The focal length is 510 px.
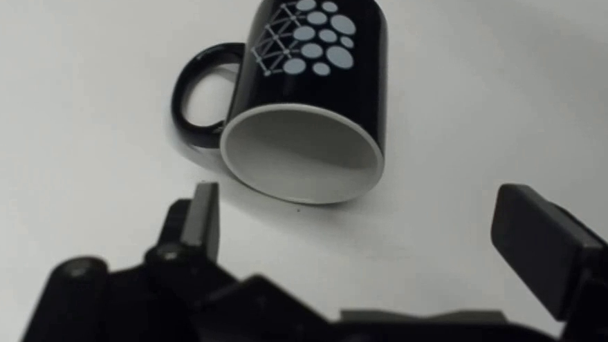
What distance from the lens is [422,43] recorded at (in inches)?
15.98

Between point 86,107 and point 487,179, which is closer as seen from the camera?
point 86,107

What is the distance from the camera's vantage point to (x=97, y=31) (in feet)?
1.045

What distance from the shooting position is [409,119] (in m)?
0.356

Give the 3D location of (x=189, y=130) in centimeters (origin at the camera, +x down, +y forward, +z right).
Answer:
(-2.3, 27.7, -6.4)

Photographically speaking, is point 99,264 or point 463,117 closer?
point 99,264

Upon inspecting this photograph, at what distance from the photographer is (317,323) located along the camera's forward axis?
90mm

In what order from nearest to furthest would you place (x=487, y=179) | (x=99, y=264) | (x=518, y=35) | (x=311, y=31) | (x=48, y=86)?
(x=99, y=264) → (x=311, y=31) → (x=48, y=86) → (x=487, y=179) → (x=518, y=35)

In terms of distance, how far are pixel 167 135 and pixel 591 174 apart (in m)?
0.295

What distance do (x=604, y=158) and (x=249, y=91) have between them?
0.290m

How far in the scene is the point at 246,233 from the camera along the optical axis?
274 mm

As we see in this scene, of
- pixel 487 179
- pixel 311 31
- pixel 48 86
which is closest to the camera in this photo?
pixel 311 31

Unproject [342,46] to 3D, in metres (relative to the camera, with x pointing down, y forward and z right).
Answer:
(-0.060, 0.243, 0.018)

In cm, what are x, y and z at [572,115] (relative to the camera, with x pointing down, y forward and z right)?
(-4.3, 40.7, 20.5)

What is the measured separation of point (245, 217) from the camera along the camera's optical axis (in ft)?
0.917

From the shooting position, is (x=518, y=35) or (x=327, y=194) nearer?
(x=327, y=194)

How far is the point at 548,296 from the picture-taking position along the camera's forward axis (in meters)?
0.142

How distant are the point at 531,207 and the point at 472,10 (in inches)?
13.64

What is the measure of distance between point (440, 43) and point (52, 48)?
28.9 cm

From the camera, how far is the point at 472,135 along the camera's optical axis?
36.5cm

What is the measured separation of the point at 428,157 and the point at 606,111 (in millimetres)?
180

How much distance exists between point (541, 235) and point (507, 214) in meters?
0.019

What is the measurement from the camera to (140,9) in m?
0.340
